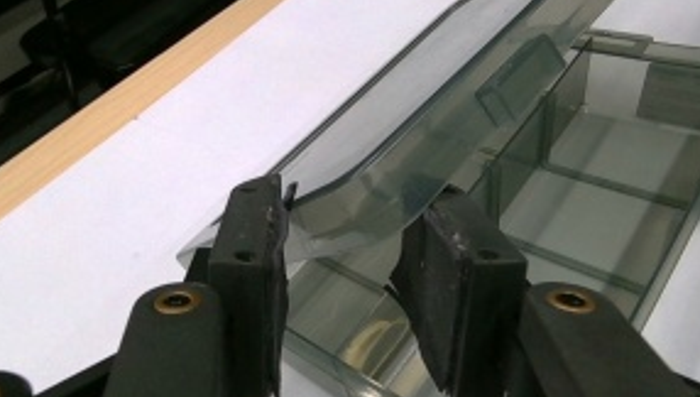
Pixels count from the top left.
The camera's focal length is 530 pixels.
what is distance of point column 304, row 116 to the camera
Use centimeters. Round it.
about 32 centimeters
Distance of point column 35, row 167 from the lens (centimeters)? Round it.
about 38 centimeters
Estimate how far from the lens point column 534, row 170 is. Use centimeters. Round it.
about 25 centimeters
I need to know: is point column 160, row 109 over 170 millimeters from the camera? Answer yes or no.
yes
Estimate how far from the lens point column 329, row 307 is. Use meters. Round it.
about 0.22 meters
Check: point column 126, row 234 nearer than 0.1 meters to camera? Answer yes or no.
no
